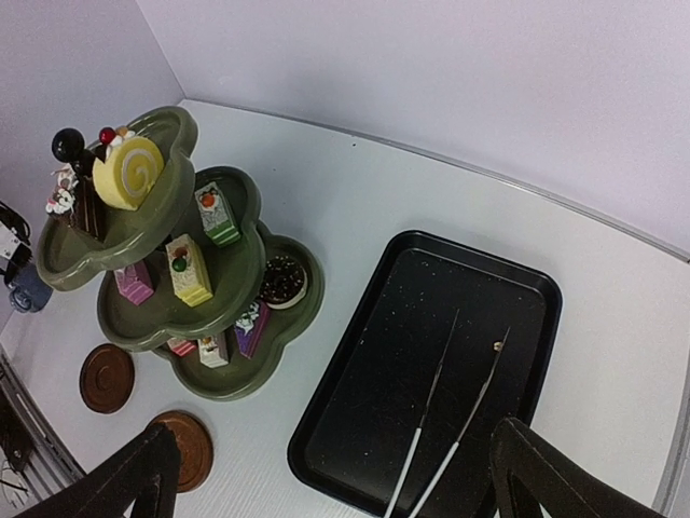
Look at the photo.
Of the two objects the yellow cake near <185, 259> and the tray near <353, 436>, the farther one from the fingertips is the tray.
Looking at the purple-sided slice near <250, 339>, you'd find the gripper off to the right in this shot.
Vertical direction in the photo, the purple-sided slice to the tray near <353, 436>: down.
